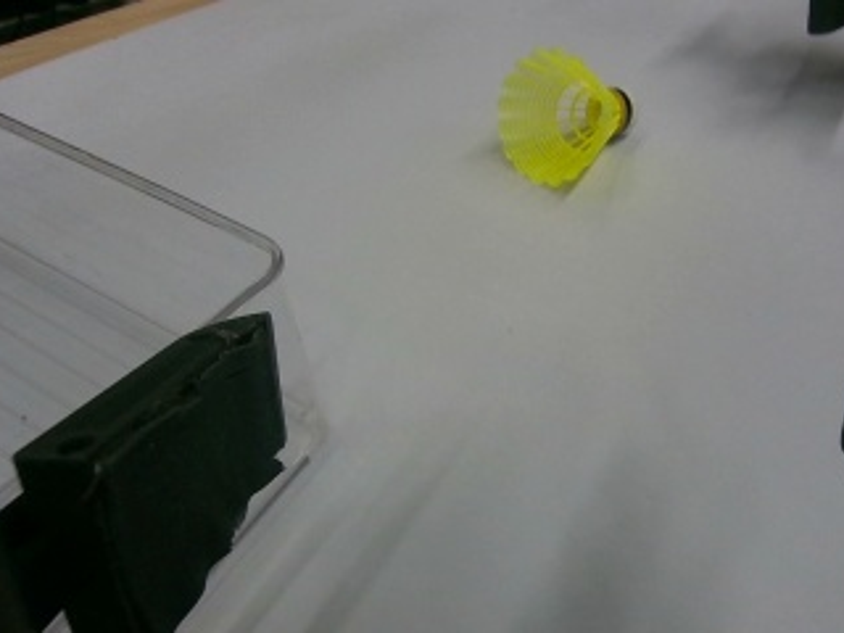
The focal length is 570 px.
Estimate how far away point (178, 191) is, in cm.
27.0
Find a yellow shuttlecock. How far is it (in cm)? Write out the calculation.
Pixel: (565, 112)
Opposite edges: (512, 73), (594, 155)
Apparent span = sqrt((594 - 512)^2 + (155 - 73)^2) = 116 px
Real span ≈ 5.8 cm
Distance from the camera = focal length * real span / apparent span = 570 * 5.8 / 116 = 28.5 cm
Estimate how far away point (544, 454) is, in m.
0.190
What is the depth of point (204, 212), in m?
0.260
